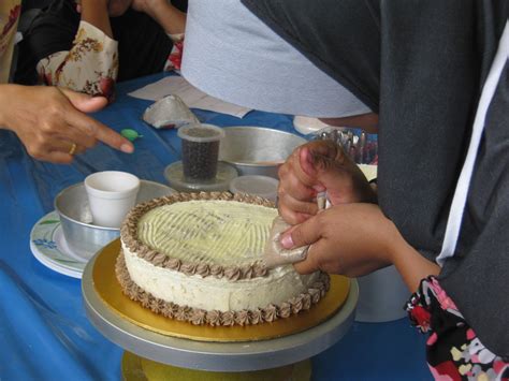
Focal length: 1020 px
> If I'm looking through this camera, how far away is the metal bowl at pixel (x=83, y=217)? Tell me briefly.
The camera is 1360 millimeters from the metal bowl at pixel (x=83, y=217).
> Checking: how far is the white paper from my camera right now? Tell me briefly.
1988 millimeters, roughly.
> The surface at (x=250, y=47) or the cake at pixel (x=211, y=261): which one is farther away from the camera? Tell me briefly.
The cake at pixel (x=211, y=261) sits farther back.
